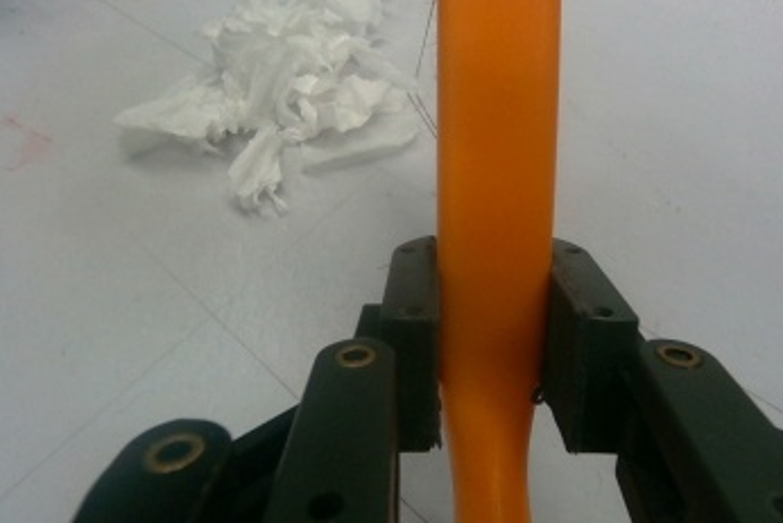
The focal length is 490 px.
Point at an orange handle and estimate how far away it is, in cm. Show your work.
Pixel: (498, 55)
Opposite edges: (440, 251), (551, 251)
Size in the image = 551 − 440 = 111 px
Actual size ≈ 2.0 cm
Distance from the camera = focal length × actual size ÷ size in the image = 490 × 2.0 ÷ 111 = 8.8 cm
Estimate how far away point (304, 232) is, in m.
0.203
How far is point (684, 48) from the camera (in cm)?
25.5
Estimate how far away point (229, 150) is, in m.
0.234
